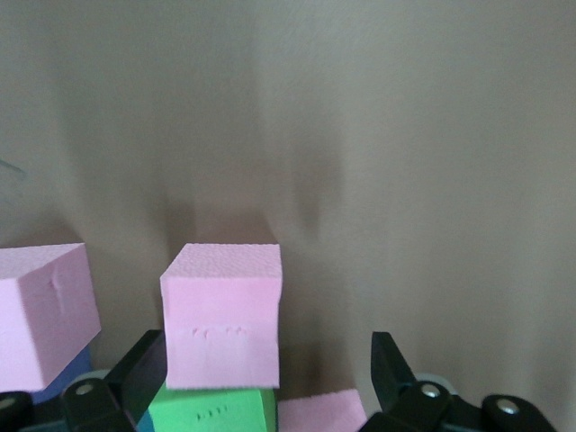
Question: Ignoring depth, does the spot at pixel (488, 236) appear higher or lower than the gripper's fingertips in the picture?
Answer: Higher.

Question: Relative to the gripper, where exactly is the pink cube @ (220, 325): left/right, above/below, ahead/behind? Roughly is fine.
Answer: Left 2 cm, then up 1 cm, then forward 0 cm.

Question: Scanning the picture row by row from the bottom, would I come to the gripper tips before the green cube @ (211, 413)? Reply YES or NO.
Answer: NO.

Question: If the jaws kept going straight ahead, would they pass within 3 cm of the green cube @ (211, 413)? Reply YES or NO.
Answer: NO.

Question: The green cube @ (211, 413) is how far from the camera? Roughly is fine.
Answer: 17 cm.

